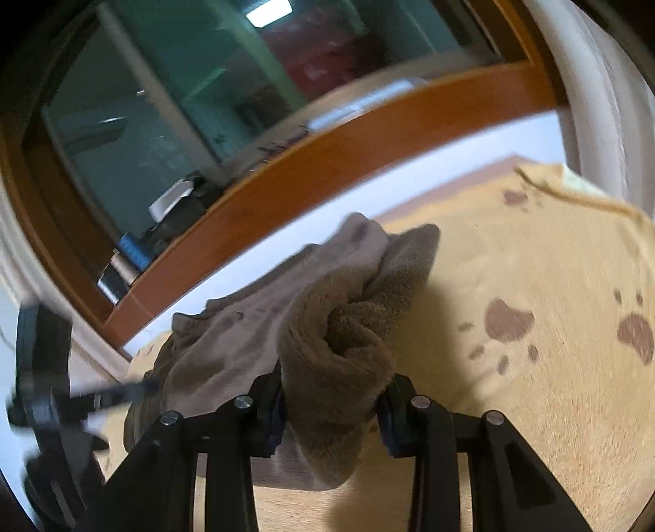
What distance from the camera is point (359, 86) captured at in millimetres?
355

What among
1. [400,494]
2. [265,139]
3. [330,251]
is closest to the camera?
[400,494]

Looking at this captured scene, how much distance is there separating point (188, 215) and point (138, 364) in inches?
20.22

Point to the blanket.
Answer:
(532, 409)

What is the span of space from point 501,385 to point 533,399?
0.082 feet

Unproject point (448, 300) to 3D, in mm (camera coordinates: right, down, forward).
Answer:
(99, 13, 198)

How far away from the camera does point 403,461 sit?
0.126 meters

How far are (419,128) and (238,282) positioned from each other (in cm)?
48.4

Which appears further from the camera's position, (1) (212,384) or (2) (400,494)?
(1) (212,384)

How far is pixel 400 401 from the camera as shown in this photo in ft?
0.282

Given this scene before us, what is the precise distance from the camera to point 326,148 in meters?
0.388

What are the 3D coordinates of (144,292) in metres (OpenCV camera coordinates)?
(-0.514, 0.021, 0.562)

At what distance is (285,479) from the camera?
0.412ft

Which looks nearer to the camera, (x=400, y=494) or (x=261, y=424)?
(x=261, y=424)

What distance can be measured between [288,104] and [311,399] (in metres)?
0.485

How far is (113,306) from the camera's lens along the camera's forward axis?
2.075 ft

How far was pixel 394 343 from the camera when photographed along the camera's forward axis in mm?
198

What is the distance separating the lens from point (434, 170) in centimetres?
40.0
